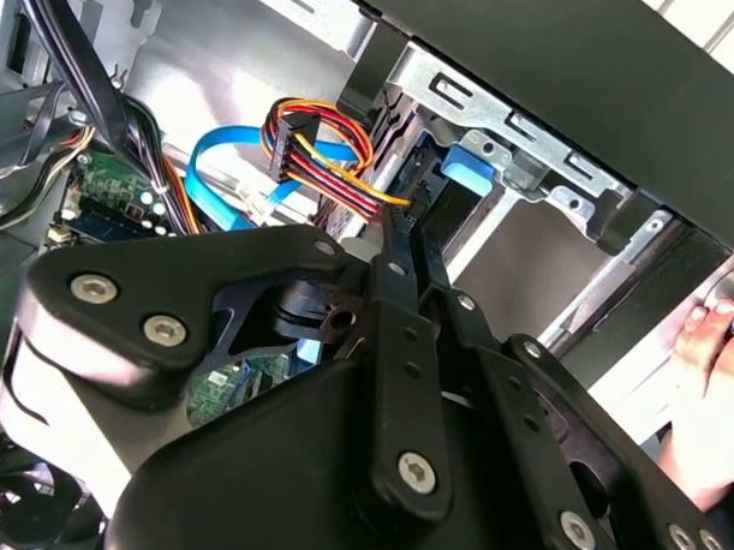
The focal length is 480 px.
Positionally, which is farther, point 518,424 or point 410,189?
point 410,189

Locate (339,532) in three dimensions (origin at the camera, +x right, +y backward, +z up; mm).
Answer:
(-4, -62, -34)

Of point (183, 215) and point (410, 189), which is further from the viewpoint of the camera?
point (183, 215)

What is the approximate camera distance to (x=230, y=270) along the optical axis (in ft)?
0.298

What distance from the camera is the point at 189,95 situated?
291 mm

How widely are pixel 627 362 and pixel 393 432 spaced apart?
388mm

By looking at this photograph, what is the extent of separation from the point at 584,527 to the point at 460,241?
112 mm

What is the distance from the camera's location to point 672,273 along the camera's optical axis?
151mm

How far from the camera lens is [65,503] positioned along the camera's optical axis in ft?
1.074

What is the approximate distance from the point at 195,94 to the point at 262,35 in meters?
0.056

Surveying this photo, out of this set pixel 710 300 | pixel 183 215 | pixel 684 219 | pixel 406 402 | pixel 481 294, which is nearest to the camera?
pixel 406 402

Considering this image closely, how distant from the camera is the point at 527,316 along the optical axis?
0.224 metres

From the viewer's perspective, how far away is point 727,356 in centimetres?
33.5

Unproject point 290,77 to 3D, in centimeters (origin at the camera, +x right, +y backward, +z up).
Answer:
(-4.6, -28.5, 11.9)

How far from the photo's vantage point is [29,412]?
7.6 centimetres

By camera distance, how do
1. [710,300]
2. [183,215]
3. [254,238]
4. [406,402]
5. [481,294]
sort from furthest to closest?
[710,300]
[481,294]
[183,215]
[254,238]
[406,402]

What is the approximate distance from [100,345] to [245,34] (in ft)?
0.846

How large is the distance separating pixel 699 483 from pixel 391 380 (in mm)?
491

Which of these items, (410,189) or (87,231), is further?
(87,231)

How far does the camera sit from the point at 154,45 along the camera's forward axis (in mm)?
277

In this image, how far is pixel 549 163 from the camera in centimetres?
14.0

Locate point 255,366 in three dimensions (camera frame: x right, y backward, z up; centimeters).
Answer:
(-8.4, -35.7, -6.9)

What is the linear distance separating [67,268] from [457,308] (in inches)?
3.44
